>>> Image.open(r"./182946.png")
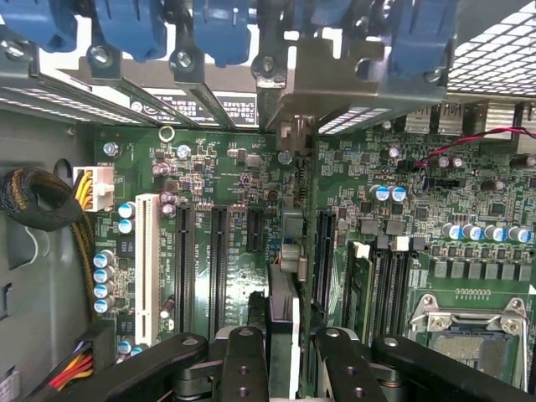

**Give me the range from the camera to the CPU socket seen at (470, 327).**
8.0 inches

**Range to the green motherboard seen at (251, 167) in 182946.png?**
7.5 inches

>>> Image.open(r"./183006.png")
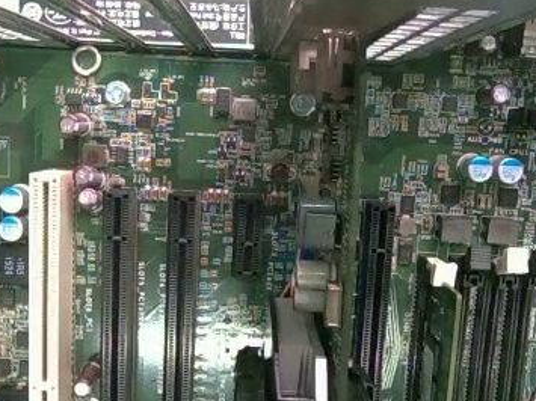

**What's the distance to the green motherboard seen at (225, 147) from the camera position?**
7.5 inches

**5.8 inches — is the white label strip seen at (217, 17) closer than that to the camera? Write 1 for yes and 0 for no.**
0

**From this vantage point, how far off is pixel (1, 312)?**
7.7 inches

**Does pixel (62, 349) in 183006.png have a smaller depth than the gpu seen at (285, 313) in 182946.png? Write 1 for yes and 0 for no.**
0

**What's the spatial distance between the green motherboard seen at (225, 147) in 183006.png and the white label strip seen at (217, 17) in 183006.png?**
1.6 inches

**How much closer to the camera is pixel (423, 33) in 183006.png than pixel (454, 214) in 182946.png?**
3.0 inches

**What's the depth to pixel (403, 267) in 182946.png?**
7.7 inches

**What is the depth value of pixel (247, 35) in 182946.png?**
2.8 inches

